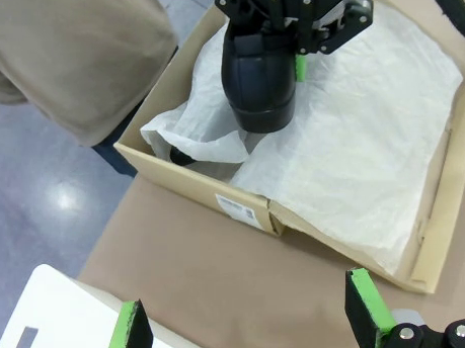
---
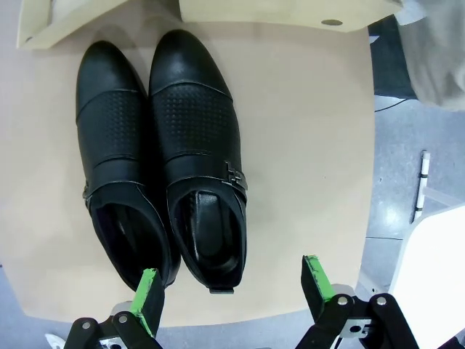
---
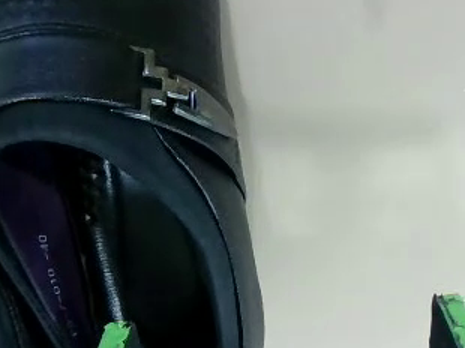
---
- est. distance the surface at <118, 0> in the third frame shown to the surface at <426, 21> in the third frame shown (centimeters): 13.0
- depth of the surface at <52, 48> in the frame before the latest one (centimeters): 24.4
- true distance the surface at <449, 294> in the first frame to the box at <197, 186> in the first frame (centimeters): 34.9
